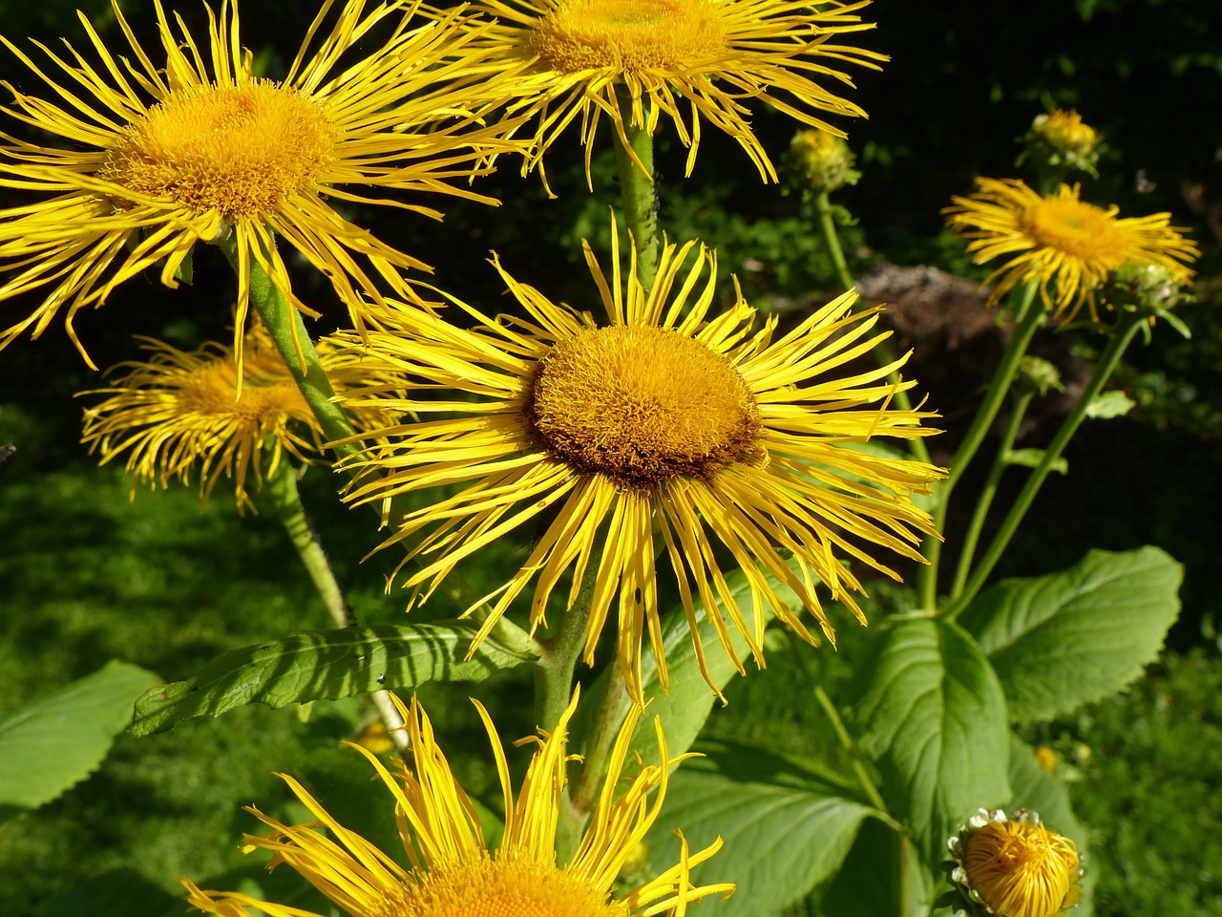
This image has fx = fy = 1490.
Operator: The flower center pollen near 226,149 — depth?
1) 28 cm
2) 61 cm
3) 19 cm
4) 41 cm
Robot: 1) 28 cm
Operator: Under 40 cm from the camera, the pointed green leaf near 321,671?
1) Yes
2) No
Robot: 1) Yes
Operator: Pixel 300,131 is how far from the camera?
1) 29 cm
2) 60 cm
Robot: 1) 29 cm
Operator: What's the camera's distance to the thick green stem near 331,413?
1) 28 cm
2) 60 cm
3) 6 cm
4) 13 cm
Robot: 1) 28 cm
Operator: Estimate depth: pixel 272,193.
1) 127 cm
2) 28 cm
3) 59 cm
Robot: 2) 28 cm
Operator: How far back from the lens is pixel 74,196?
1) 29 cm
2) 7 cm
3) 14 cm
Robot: 1) 29 cm
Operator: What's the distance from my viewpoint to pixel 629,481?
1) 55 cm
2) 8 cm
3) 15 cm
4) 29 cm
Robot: 4) 29 cm
